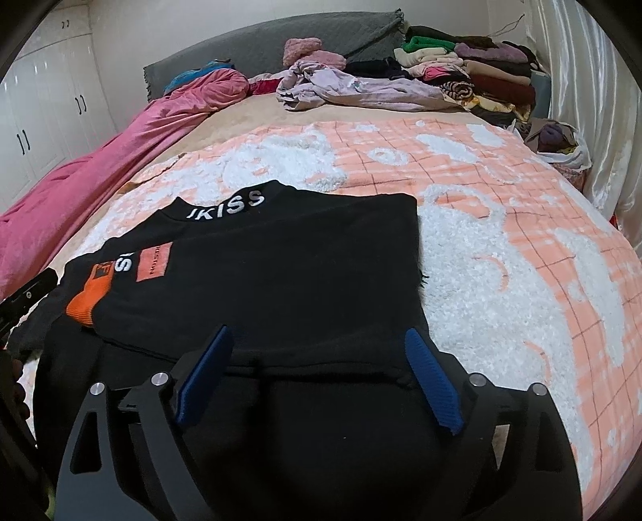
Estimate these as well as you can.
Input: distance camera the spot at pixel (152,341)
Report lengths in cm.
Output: Roughly 14.9 cm from the viewpoint.
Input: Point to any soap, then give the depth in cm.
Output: This photo doesn't show any soap.
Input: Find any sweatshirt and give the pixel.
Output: (289,264)
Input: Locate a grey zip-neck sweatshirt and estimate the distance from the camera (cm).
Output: The camera can't see the grey zip-neck sweatshirt from here.
